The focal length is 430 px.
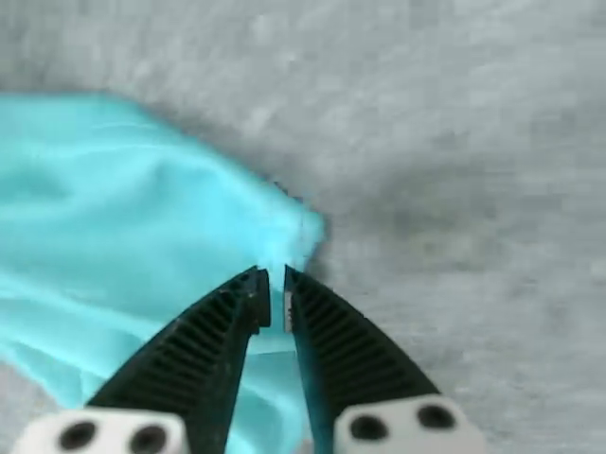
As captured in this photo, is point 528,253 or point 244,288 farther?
point 528,253

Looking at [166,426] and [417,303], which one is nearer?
[166,426]

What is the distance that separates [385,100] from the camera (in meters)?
0.121

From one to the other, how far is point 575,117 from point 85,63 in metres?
0.138

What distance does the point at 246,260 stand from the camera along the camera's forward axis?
0.467 feet

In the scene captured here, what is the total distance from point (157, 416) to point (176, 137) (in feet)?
0.256

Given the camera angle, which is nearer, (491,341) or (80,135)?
(80,135)

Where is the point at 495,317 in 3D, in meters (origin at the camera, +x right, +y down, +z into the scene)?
(0.075, 0.036, 0.164)

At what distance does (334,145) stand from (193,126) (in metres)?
0.043

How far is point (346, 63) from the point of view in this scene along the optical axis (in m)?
0.116

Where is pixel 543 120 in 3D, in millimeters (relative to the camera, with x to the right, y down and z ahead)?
(69, -28, 120)

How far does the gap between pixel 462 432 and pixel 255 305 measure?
0.062m

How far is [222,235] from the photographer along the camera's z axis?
0.458 ft

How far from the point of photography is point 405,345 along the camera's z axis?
0.178m

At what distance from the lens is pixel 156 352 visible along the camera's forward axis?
0.310ft

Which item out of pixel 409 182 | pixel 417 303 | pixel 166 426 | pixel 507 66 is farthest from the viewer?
pixel 417 303

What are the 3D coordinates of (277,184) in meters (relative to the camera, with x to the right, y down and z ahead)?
(-0.006, -0.012, 0.137)

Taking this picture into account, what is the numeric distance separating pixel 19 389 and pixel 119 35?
194 mm

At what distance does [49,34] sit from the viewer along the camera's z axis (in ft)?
0.392

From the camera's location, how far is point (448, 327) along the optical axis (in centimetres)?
17.0

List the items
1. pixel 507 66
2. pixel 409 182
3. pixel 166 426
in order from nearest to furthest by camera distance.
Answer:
pixel 166 426
pixel 507 66
pixel 409 182

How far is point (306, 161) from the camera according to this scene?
13.3 centimetres
